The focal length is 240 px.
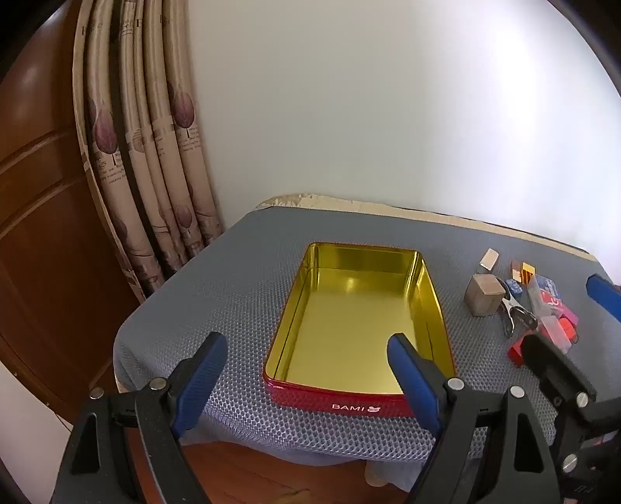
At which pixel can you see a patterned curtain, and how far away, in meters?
[155, 155], 0.587 meters

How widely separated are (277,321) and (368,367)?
0.428 ft

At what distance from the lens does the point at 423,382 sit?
0.069m

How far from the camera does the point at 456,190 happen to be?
0.512m

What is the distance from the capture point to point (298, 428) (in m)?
0.186

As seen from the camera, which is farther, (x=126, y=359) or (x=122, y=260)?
(x=122, y=260)

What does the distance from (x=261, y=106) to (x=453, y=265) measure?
2.126ft

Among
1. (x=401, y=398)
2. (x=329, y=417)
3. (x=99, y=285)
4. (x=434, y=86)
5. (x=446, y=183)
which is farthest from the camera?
(x=99, y=285)

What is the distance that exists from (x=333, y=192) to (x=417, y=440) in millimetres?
626

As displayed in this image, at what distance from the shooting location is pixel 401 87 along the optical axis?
0.424m

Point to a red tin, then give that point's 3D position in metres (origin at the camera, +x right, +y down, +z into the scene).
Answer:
(338, 403), at (0.027, 0.113, 0.173)

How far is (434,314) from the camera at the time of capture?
242mm

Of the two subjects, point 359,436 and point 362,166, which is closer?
point 359,436

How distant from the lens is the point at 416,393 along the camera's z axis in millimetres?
73

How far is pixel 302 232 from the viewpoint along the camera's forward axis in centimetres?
51.1

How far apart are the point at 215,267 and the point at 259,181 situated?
416 mm

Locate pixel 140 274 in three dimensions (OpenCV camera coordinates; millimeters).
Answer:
(-523, 25, 628)

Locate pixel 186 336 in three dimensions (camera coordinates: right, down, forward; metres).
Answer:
(-0.163, 0.096, 0.289)

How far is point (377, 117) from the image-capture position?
19.48 inches
